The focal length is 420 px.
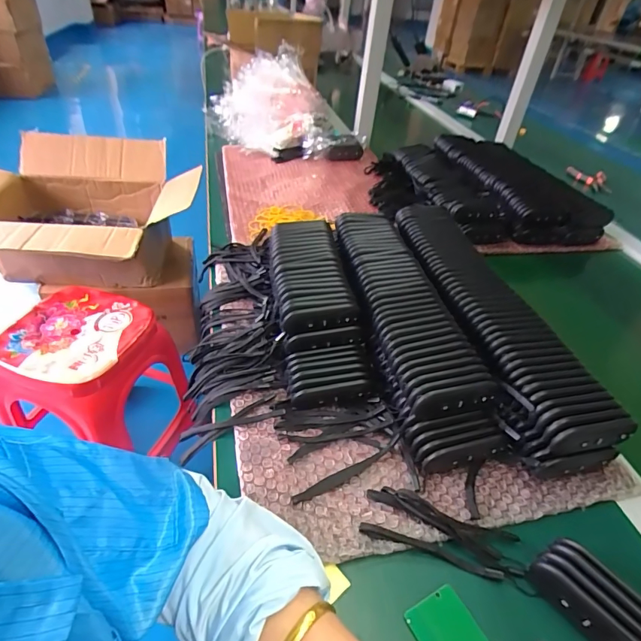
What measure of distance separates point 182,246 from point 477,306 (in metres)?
1.252

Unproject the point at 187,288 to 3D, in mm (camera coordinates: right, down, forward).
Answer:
(-426, -103, 1350)

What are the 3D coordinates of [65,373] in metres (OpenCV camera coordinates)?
(-0.522, 0.109, 0.859)

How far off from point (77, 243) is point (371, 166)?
0.788 metres

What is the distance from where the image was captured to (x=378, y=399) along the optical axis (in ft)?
1.589

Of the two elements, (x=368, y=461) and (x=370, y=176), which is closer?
(x=368, y=461)

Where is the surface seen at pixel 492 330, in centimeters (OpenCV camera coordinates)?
(21.0, 1.2, 51.4)

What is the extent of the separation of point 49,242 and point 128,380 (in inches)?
17.01

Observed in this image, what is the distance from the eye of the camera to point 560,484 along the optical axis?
433 mm

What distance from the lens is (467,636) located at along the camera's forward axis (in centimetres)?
33.3

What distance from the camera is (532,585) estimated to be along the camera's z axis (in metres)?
0.362

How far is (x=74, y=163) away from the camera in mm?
1400

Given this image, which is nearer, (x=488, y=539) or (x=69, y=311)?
(x=488, y=539)

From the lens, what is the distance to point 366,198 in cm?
93.2

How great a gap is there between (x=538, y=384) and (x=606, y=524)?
0.147 m

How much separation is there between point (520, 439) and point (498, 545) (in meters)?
0.111

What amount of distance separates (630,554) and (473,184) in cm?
79.4

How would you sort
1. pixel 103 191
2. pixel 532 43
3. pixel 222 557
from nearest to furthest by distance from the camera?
pixel 222 557 < pixel 532 43 < pixel 103 191

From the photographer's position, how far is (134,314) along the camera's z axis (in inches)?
39.68

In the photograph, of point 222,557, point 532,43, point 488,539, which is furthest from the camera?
point 532,43

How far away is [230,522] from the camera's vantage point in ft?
1.071

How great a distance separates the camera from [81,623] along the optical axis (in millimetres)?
214

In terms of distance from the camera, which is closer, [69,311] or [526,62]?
[69,311]
